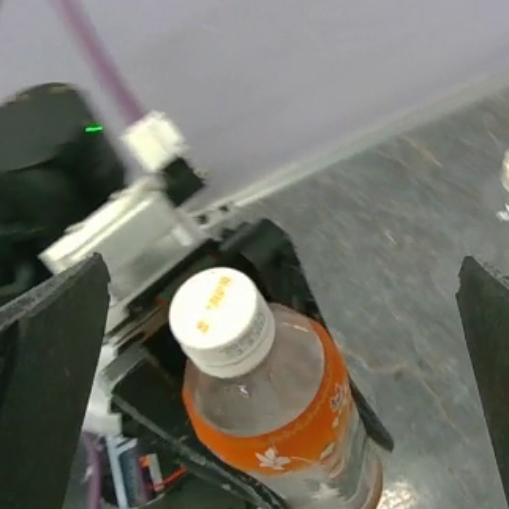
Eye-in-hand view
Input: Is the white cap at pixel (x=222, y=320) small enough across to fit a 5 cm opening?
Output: yes
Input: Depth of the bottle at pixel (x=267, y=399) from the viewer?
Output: about 21.6 cm
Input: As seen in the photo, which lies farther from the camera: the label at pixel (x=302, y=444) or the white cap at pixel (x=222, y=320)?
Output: the label
